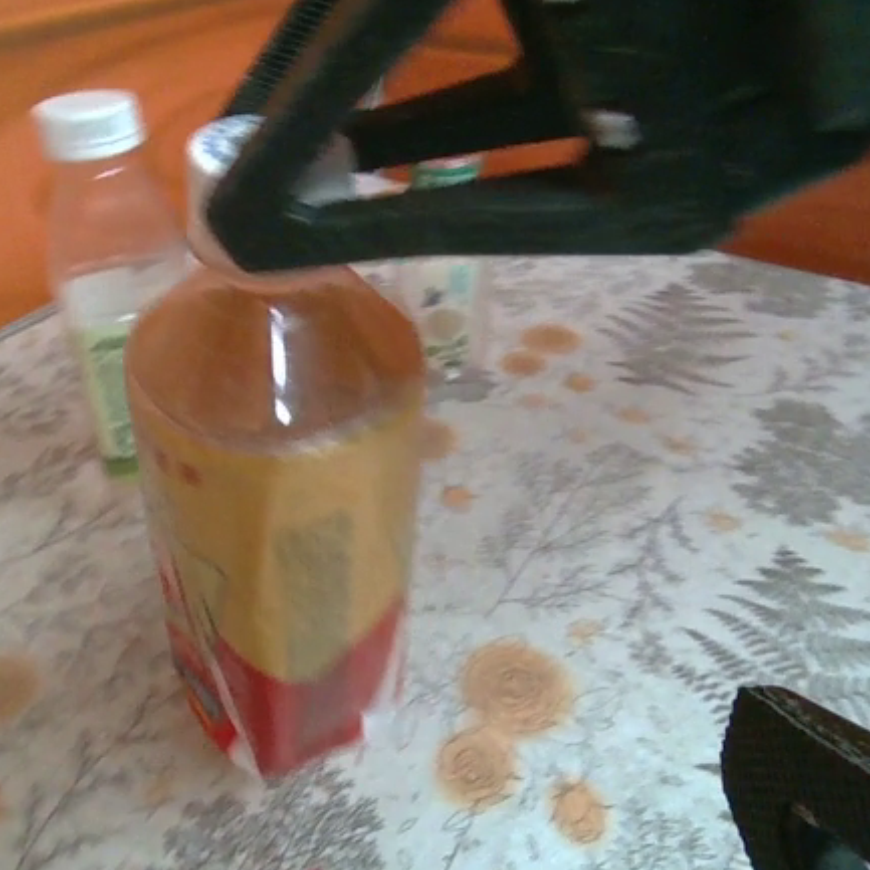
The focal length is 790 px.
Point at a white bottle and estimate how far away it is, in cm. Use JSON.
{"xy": [119, 252], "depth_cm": 32.9}
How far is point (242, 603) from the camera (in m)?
0.18
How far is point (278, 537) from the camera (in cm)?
16.2
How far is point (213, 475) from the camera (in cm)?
15.3
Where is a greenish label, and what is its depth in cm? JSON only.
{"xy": [101, 342], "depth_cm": 33.9}
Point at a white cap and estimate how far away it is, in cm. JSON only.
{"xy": [87, 125], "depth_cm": 29.7}
